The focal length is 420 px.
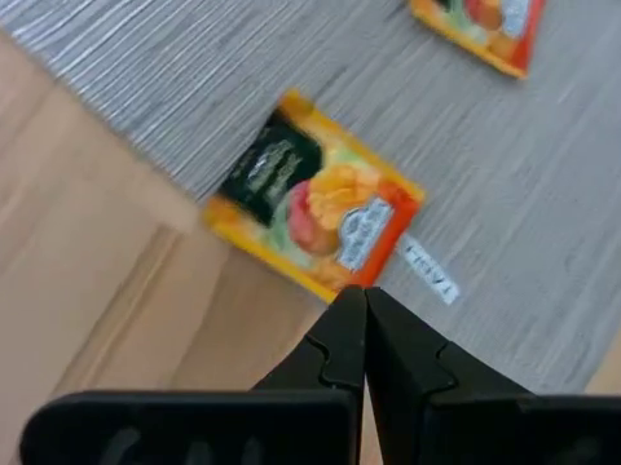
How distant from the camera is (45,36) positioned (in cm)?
14.4

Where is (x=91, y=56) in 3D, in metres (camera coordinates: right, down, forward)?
(-0.076, -0.061, 0.148)

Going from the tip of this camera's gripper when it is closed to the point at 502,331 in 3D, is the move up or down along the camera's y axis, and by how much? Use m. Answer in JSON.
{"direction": "down", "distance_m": 0.029}

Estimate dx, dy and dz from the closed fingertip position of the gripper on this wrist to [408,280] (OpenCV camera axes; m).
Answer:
(0.028, 0.002, 0.077)

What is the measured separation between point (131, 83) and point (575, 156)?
0.22m

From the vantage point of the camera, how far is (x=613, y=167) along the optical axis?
0.761ft

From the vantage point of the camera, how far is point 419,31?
19.2cm

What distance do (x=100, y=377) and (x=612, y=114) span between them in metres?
0.29

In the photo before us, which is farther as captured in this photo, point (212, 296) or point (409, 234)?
point (409, 234)

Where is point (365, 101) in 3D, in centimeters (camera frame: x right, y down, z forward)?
(2.4, -5.7, 18.2)

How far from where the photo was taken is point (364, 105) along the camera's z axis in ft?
0.60

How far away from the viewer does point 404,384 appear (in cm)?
6.8

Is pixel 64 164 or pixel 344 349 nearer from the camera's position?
pixel 344 349

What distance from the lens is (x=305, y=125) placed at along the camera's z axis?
171 millimetres

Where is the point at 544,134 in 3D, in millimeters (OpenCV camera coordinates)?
(124, -52, 215)

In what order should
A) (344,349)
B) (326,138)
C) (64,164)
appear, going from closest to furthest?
(344,349) → (64,164) → (326,138)

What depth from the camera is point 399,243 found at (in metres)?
0.18

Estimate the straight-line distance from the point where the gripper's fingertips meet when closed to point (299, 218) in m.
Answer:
0.07

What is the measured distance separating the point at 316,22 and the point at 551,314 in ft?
0.60

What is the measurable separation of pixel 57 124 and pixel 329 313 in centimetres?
11.8

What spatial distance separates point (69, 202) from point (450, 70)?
17.1 centimetres

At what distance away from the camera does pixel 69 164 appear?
145mm

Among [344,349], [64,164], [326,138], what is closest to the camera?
[344,349]

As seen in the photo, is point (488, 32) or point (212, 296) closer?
point (212, 296)

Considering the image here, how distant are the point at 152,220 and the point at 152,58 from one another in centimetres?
5.9

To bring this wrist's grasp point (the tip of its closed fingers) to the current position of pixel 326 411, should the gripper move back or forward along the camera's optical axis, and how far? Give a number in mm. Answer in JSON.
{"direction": "back", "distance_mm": 74}

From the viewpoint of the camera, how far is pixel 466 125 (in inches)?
7.83
